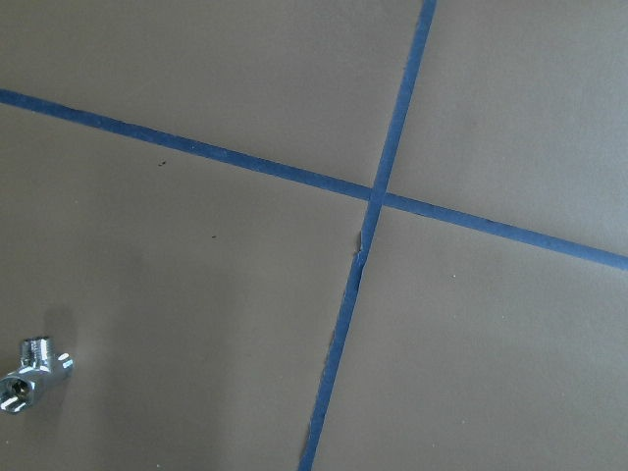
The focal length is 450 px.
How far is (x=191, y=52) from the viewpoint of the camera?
13.03 inches

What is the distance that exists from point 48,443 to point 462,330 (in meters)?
0.319

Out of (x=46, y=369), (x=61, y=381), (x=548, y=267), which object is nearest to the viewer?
(x=46, y=369)

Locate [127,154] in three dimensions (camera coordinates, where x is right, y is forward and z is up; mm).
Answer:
(-137, 330, 58)

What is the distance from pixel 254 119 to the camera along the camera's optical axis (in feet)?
1.098

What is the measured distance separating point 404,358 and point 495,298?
0.083 m

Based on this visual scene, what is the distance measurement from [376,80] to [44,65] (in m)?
0.241

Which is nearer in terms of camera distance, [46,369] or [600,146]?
[46,369]

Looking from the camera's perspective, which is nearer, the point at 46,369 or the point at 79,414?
the point at 46,369

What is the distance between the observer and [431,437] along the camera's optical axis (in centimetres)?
34.7

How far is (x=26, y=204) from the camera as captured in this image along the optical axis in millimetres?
327

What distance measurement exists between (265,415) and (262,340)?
5.7 centimetres

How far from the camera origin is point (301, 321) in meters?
0.340

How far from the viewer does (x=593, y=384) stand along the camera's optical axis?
0.354 meters

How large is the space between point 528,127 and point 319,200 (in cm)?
16.9

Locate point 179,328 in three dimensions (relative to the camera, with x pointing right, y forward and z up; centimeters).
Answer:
(-10.0, 33.5, -7.0)

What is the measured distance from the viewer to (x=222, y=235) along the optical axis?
1.099ft

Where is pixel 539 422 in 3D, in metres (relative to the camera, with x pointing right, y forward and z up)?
(0.174, 0.352, -0.146)

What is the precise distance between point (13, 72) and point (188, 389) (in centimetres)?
26.2

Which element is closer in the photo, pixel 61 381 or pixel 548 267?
pixel 61 381

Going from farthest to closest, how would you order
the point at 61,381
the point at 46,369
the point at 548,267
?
the point at 548,267
the point at 61,381
the point at 46,369

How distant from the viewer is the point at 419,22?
0.340 m

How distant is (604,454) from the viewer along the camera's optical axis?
0.355 meters
